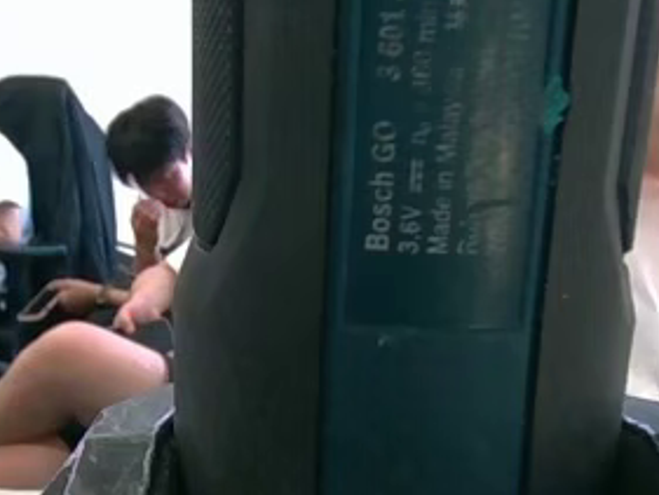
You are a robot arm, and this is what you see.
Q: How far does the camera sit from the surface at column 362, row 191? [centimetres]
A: About 6 centimetres.
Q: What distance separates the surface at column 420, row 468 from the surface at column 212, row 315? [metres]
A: About 0.02 metres.
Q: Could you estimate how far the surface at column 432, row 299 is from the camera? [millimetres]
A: About 62 millimetres.
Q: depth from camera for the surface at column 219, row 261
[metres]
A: About 0.07 metres.
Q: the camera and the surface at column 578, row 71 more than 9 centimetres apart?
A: No.
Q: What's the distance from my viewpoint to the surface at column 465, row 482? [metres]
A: About 0.07 metres.
